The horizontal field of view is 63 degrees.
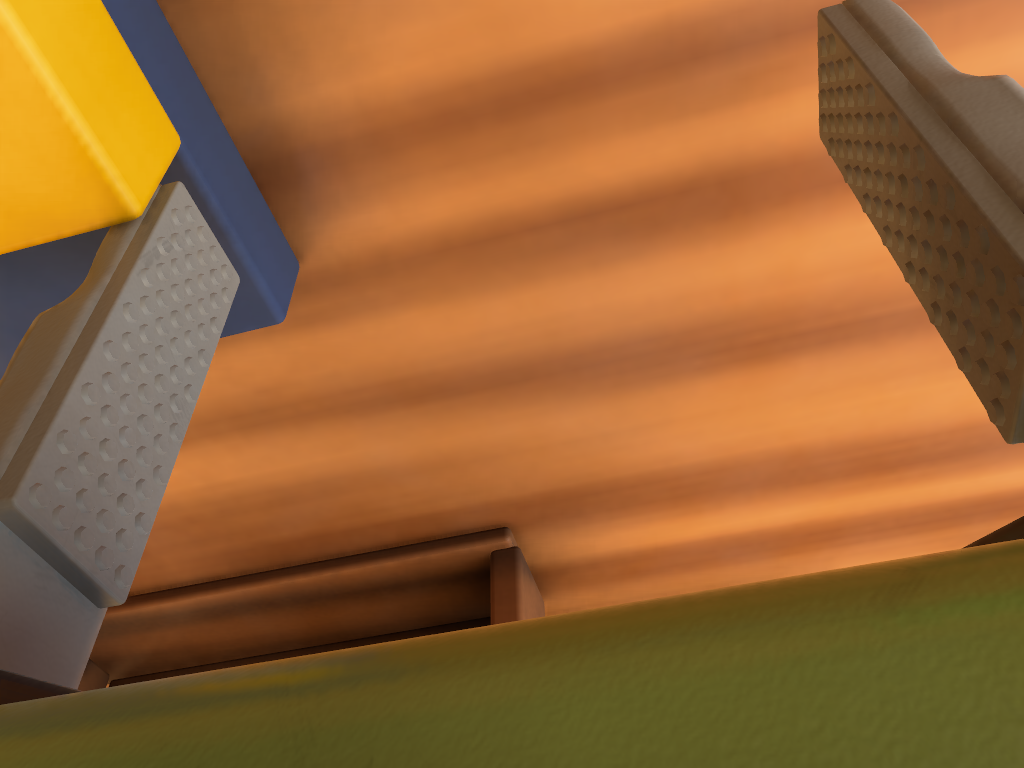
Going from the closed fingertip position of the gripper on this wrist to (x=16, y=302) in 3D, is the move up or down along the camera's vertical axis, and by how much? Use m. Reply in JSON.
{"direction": "down", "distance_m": 0.021}

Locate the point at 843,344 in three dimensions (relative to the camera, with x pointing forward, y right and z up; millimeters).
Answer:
(215, 85, 10)

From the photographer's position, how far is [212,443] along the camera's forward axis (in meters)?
0.23

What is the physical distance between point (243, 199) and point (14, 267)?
4.7 cm

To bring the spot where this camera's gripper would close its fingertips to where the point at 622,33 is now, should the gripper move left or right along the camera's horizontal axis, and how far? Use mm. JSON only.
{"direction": "right", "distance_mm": 24}

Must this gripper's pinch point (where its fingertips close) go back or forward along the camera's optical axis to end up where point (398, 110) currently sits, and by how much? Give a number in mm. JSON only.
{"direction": "forward", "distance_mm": 29}

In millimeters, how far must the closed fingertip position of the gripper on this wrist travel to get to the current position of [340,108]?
46

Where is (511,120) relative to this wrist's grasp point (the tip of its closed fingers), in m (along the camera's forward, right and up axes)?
(0.031, 0.002, 0.016)

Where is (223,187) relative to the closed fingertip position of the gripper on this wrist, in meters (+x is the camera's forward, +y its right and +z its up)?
(0.022, -0.054, 0.000)

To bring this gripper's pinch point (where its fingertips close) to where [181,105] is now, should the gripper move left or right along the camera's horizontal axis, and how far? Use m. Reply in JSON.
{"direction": "left", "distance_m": 0.058}

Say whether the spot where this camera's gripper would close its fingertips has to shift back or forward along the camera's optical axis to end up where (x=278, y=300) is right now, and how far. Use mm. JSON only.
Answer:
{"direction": "forward", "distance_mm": 36}

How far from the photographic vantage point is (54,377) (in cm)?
10.7

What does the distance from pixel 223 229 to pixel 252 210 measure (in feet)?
0.04

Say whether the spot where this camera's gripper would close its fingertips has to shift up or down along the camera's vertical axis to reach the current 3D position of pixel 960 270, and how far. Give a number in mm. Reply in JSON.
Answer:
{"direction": "down", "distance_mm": 25}

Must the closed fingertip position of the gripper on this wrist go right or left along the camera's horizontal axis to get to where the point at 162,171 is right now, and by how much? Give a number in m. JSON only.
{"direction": "left", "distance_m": 0.056}

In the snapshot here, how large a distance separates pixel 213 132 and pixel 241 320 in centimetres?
3.8

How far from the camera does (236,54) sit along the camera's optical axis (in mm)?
161

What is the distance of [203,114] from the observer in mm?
162

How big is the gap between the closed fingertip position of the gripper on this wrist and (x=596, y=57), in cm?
3.9

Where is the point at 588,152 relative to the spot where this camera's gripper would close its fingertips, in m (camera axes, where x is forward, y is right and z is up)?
(0.036, 0.019, 0.011)
